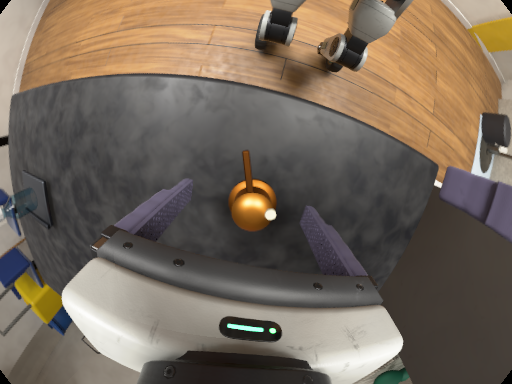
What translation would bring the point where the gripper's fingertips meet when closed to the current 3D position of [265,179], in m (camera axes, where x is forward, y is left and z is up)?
(0.042, -0.021, 0.029)

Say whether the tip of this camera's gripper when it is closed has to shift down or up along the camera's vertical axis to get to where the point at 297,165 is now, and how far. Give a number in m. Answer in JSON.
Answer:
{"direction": "up", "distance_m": 0.047}

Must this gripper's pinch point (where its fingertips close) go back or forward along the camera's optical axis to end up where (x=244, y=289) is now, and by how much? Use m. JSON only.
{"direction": "back", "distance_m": 0.146}

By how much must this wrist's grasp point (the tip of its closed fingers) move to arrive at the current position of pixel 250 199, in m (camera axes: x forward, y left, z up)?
(-0.006, -0.003, 0.004)

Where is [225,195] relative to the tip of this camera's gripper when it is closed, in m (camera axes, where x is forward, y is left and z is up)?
(0.049, 0.033, 0.007)

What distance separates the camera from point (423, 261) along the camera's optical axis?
77.8 centimetres

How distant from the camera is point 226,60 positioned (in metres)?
0.840

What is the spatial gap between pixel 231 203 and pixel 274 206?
0.182ft

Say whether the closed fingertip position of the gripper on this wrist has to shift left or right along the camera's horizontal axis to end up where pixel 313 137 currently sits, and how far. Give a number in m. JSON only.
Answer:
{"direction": "right", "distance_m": 0.084}

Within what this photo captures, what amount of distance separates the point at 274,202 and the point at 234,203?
0.187ft

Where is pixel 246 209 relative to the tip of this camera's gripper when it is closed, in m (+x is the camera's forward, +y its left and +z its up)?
(-0.005, 0.002, -0.007)

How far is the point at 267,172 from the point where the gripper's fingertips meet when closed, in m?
0.059

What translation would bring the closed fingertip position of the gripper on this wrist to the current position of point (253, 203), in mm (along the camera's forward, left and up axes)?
(-6, -6, 0)

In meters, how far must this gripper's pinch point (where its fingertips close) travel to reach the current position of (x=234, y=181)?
0.054

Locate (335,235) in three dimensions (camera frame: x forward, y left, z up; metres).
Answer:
(0.148, -0.068, -0.037)

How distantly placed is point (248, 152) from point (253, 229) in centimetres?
8.7

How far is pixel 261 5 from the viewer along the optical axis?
71.6cm

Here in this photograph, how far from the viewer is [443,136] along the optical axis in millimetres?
941

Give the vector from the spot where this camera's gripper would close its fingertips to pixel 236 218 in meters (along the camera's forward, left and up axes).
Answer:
(0.000, 0.013, -0.018)

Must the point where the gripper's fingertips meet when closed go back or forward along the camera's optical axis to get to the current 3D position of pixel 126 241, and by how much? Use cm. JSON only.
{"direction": "back", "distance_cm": 14.2}
